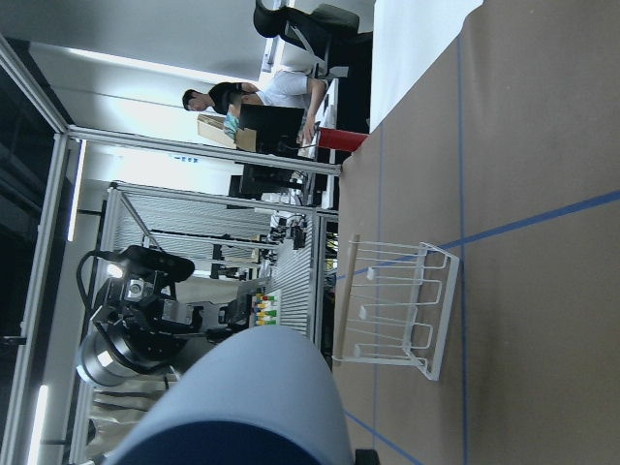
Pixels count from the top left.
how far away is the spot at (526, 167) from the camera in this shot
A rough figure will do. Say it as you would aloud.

sixty-two centimetres

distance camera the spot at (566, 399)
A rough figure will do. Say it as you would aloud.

fifty-one centimetres

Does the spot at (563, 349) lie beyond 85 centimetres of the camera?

nope

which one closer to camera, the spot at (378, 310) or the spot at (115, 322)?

the spot at (115, 322)

